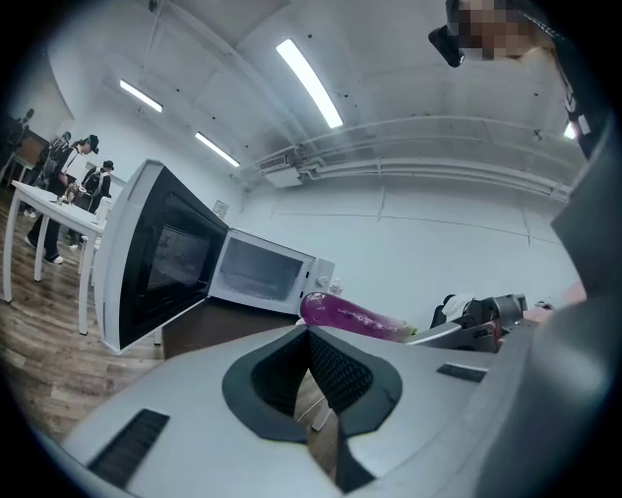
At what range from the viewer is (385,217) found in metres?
2.22

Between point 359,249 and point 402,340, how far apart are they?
222.4 centimetres

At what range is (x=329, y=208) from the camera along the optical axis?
283.7 cm

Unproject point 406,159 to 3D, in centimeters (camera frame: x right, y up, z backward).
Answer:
(137.9, 128.6, -173.0)

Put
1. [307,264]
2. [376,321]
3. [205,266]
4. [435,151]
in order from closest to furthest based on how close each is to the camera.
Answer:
[376,321]
[205,266]
[307,264]
[435,151]

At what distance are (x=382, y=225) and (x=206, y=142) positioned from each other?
12.565 ft

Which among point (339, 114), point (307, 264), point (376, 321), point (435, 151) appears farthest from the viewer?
point (435, 151)

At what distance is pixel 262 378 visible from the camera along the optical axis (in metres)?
0.06

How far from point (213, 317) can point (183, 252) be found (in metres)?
0.20

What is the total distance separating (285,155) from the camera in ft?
8.97

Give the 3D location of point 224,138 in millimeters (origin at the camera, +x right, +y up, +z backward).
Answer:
(-2122, 2735, -2857)

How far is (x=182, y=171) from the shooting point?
113.57 inches

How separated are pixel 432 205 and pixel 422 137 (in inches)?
43.63

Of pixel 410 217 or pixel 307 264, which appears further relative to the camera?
pixel 410 217

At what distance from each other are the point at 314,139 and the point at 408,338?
2794 mm

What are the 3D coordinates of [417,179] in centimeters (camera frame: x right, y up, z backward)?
(184.5, 120.4, -210.8)

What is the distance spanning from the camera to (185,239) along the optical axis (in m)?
0.23

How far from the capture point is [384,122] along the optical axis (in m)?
1.49

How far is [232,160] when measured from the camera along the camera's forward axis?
289.6 centimetres

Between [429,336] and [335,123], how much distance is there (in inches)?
88.89

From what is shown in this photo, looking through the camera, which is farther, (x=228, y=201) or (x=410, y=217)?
(x=228, y=201)

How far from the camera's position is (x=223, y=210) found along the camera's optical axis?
13.563ft

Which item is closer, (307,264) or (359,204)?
(307,264)
